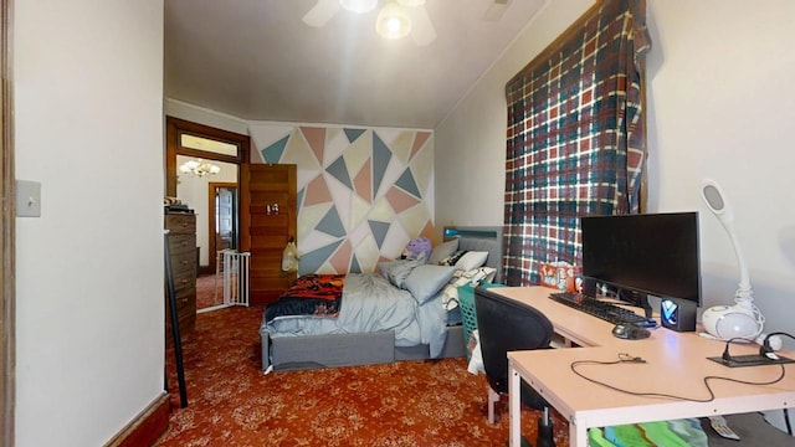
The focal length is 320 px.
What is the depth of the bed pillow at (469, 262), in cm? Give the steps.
Endpoints: (456, 261), (486, 261)
Physical size ≈ 26.7 cm
Apparent size = 486 − 456 = 30 px
Distance = focal length × physical size ÷ apparent size = 320 × 26.7 ÷ 30 = 284.8 cm
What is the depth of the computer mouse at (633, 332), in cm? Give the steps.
Endpoints: (611, 332), (650, 332)
Physical size ≈ 14.1 cm
Apparent size = 650 − 611 = 39 px
Distance = focal length × physical size ÷ apparent size = 320 × 14.1 ÷ 39 = 115.7 cm
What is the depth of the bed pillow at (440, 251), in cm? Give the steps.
Endpoints: (427, 260), (458, 242)
Physical size ≈ 40.2 cm
Apparent size = √((458 − 427)² + (260 − 242)²) = 36 px
Distance = focal length × physical size ÷ apparent size = 320 × 40.2 ÷ 36 = 357.3 cm
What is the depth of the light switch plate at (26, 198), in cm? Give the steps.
Endpoints: (28, 180), (28, 217)
Physical size ≈ 12.5 cm
Apparent size = 217 − 180 = 37 px
Distance = focal length × physical size ÷ apparent size = 320 × 12.5 ÷ 37 = 108.1 cm
